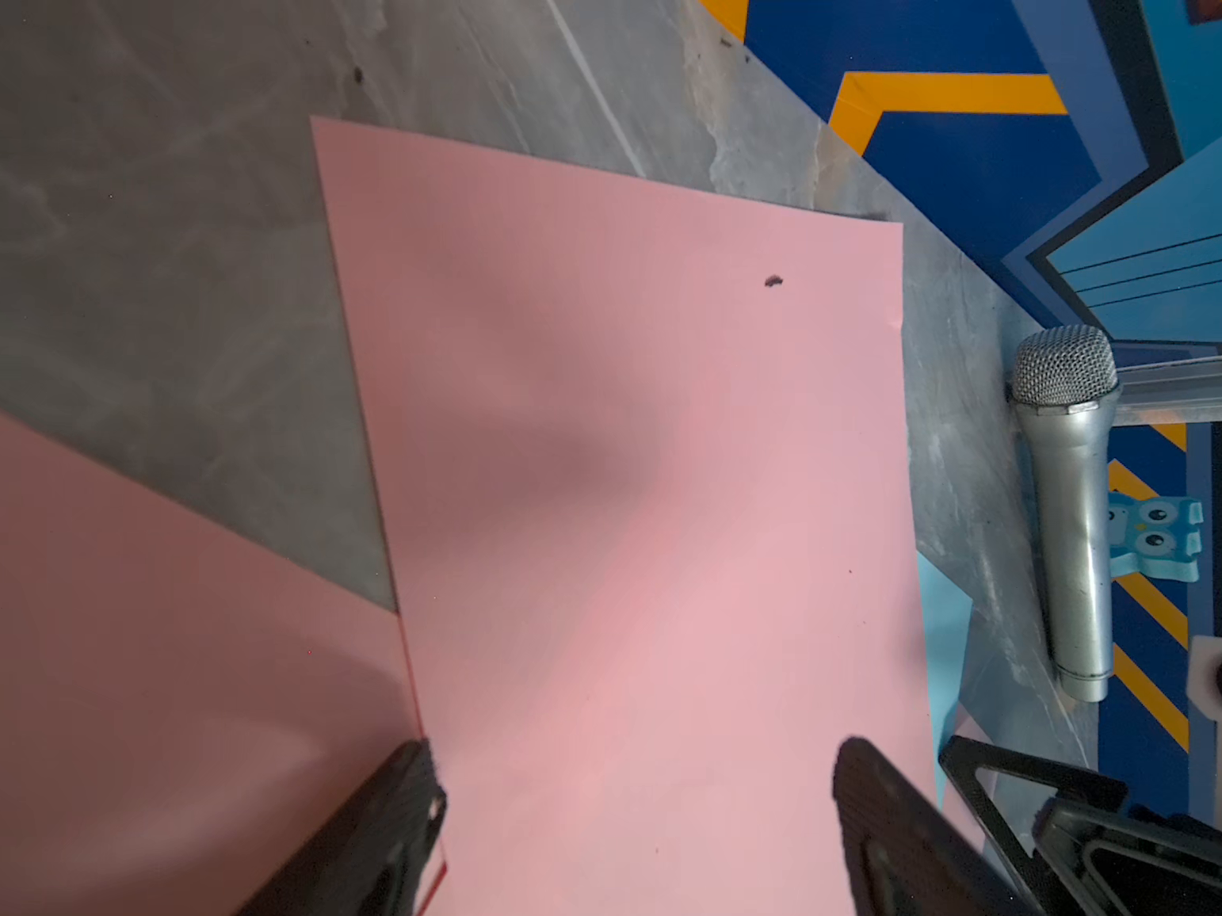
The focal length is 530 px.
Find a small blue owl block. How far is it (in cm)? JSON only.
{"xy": [1155, 536], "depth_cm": 33.0}
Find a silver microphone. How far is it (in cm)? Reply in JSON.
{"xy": [1064, 387], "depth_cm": 28.1}
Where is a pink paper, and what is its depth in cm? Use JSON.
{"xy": [150, 698], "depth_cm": 7.7}
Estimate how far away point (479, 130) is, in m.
0.109
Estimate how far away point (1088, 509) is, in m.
0.306
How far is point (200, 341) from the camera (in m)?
0.081
